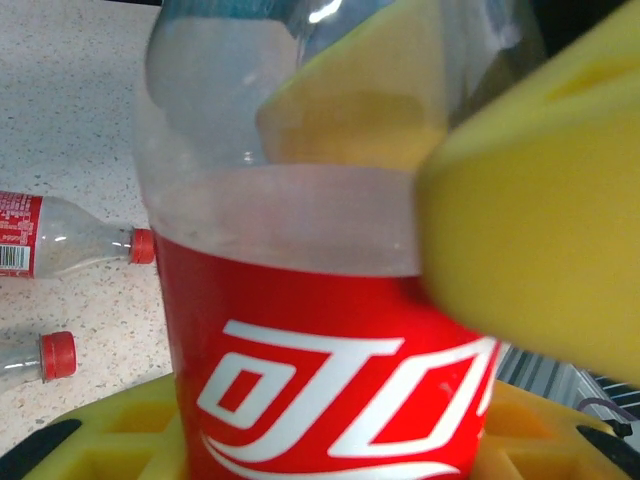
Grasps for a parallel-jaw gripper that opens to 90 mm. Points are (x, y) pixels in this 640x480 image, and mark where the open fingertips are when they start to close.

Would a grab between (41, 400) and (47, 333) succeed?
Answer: Yes

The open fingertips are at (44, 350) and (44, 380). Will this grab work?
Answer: No

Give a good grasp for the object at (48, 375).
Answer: [[37, 408], [69, 324]]

